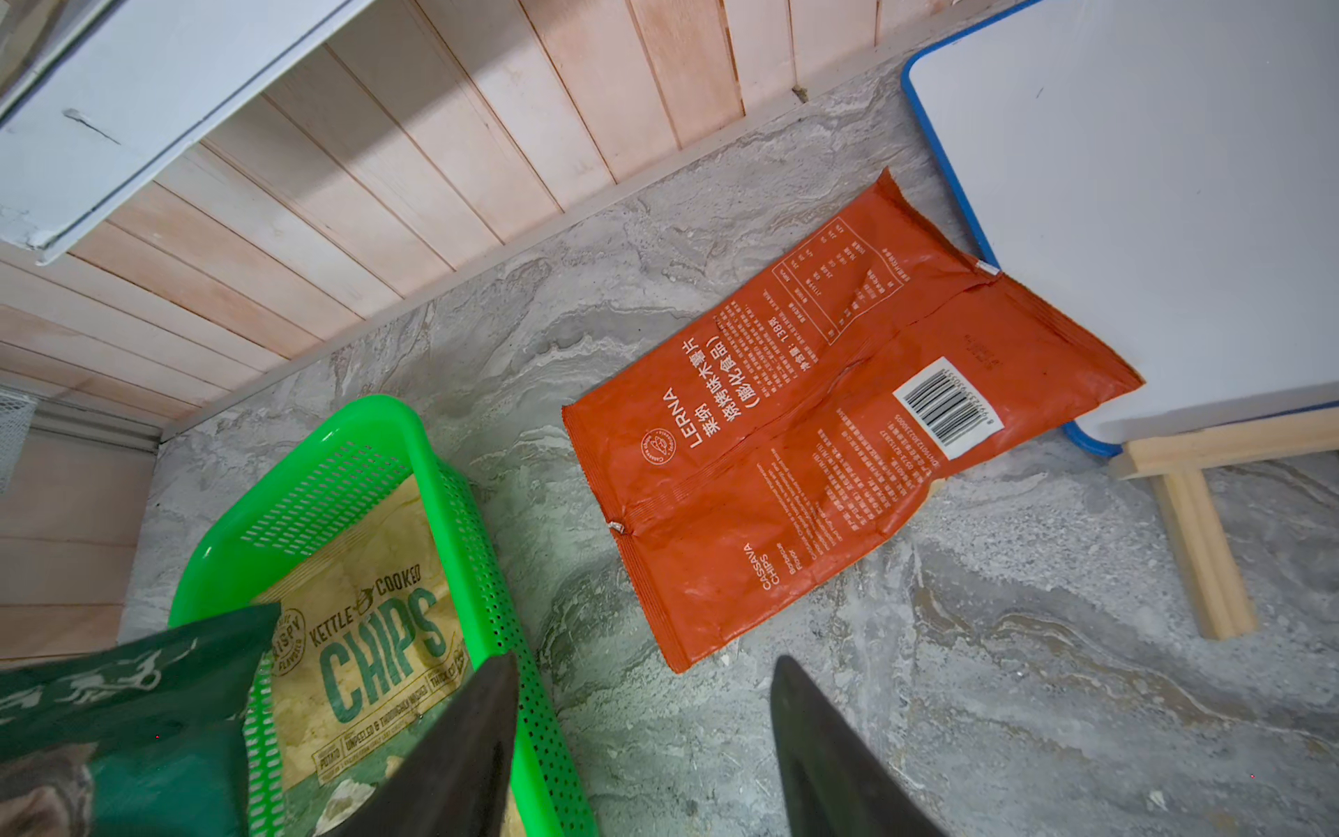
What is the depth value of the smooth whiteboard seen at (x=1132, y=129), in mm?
roughly 282 mm

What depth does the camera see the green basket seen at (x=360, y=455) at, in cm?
roughly 38 cm

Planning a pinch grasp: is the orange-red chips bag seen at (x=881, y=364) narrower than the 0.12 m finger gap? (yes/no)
no

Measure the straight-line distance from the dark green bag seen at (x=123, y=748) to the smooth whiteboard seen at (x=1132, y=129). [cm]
roughly 64 cm

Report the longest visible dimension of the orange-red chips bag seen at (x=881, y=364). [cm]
roughly 29 cm

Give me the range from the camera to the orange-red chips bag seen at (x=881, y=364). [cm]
roughly 29 cm

